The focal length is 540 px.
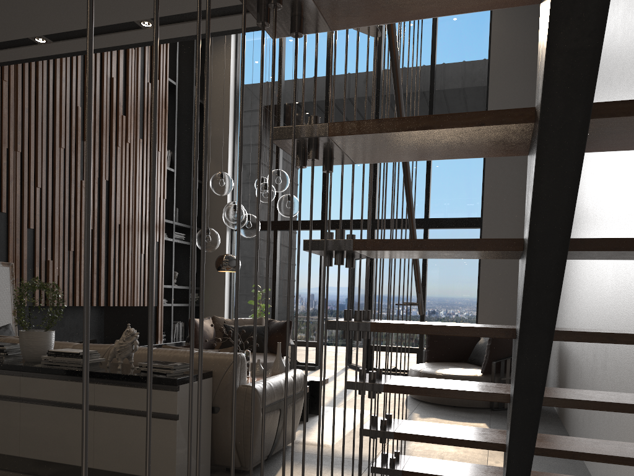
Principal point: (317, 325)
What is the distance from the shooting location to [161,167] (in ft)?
26.3

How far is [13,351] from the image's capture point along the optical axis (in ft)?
12.1

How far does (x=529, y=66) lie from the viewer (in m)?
7.84

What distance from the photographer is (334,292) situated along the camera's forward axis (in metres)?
27.3

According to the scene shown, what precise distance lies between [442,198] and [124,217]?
4778 mm

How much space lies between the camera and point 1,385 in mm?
3482

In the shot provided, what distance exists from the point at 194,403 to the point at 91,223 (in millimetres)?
4370

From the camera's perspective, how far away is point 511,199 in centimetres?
798

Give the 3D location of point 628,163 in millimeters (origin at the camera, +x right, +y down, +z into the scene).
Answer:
(1809, -943, 3151)

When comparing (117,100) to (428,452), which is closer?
(428,452)

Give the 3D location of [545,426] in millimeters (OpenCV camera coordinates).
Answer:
(2262, 988, 5374)

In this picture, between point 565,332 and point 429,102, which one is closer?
point 565,332

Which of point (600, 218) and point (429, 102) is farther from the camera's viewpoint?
point (429, 102)

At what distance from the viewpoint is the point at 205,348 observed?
7.33m

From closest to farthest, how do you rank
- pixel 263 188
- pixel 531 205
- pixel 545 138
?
1. pixel 545 138
2. pixel 531 205
3. pixel 263 188

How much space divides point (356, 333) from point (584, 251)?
0.70m

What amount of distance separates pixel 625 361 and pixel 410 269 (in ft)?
19.2

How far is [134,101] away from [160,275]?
2413mm

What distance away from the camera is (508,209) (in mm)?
8000

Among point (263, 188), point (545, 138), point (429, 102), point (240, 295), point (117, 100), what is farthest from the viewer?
point (240, 295)

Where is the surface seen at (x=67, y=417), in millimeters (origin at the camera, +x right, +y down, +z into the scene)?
(-1528, 558, 3322)

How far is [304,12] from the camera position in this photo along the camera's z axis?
1.09m

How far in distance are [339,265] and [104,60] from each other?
6.73 m
